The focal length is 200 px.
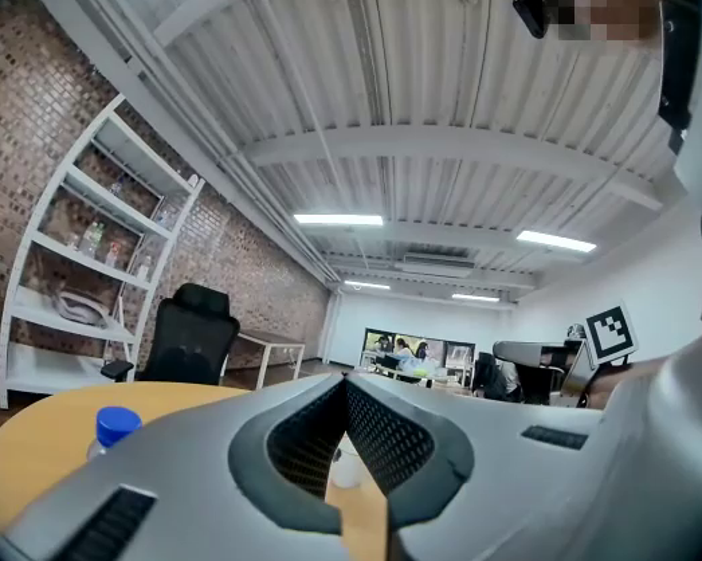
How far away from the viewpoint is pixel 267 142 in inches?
79.58

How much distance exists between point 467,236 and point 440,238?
436 millimetres

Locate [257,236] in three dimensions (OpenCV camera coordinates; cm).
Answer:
(-156.6, -71.8, 317.4)

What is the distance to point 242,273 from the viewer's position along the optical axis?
2.929 metres

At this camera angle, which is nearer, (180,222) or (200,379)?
(200,379)

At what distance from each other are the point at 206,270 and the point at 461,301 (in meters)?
5.502

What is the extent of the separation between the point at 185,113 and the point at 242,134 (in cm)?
78.2

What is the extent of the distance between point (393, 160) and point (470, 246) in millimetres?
1845

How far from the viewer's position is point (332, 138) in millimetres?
1770

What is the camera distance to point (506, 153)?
1.334 m

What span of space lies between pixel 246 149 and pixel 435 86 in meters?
2.201

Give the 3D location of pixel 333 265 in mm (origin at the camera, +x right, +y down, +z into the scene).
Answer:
(-449, -395, 5211)

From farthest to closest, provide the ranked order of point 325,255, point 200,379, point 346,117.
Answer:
point 325,255
point 346,117
point 200,379

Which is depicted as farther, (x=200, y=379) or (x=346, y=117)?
(x=346, y=117)

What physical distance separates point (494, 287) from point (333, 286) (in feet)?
14.599

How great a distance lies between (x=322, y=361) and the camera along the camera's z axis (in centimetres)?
564.4

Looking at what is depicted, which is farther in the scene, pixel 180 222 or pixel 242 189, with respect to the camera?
pixel 242 189

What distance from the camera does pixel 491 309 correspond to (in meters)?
4.968

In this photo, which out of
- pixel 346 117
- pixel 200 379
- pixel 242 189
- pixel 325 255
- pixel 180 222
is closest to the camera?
pixel 200 379

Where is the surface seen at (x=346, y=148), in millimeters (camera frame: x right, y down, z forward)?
(-37, -1261, 1728)

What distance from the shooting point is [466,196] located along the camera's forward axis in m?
2.348

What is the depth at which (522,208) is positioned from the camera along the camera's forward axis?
2228 mm

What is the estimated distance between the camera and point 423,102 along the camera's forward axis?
1.342 m
